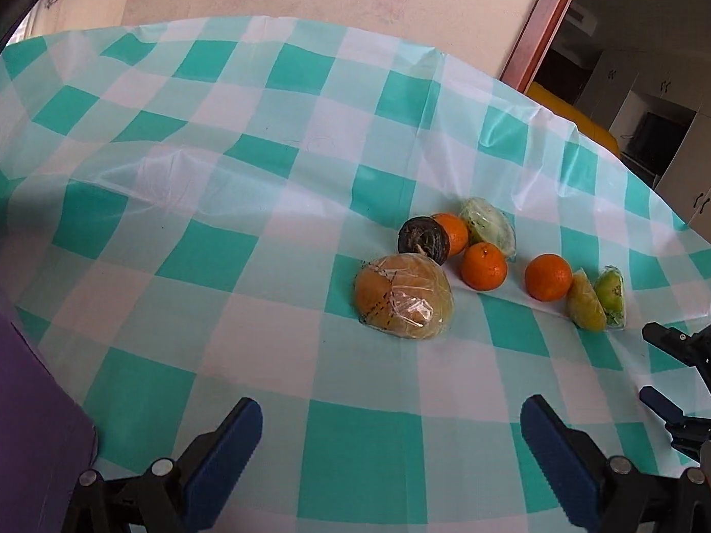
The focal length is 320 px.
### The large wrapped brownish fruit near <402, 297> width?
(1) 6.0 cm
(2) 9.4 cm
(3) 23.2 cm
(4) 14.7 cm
(1) 6.0 cm

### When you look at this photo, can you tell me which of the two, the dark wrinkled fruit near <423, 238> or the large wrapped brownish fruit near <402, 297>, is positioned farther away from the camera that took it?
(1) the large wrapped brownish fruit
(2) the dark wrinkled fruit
(2) the dark wrinkled fruit

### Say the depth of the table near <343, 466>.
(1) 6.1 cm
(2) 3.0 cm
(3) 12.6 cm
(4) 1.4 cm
(3) 12.6 cm

